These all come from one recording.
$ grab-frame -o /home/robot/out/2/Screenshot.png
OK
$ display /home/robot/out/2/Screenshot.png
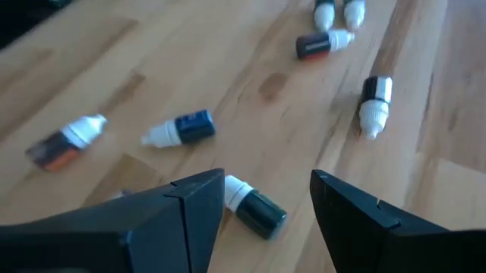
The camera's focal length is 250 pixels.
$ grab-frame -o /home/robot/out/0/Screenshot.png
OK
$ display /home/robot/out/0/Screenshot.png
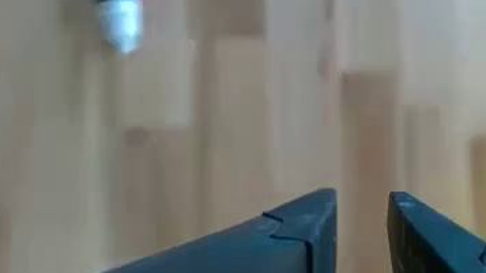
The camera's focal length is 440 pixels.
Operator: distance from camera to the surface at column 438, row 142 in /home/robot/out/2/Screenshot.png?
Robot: 6.7 inches.
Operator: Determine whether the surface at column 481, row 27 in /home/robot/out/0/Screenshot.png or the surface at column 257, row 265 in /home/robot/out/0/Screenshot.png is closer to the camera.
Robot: The surface at column 257, row 265 in /home/robot/out/0/Screenshot.png.
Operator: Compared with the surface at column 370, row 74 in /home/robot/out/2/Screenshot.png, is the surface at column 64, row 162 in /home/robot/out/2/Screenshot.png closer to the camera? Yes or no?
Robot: Yes.
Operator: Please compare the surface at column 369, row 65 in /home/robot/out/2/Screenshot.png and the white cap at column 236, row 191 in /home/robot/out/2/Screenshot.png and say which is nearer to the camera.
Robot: The white cap at column 236, row 191 in /home/robot/out/2/Screenshot.png.
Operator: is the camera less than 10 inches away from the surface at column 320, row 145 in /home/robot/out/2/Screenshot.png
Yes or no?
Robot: Yes.
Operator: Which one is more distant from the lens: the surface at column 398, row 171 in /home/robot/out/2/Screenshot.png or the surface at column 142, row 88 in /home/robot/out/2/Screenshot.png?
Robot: The surface at column 142, row 88 in /home/robot/out/2/Screenshot.png.
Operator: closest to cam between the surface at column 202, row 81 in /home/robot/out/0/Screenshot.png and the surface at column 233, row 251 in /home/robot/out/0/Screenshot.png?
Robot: The surface at column 233, row 251 in /home/robot/out/0/Screenshot.png.
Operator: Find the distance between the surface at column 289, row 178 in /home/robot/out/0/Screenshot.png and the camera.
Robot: 10.1 inches.
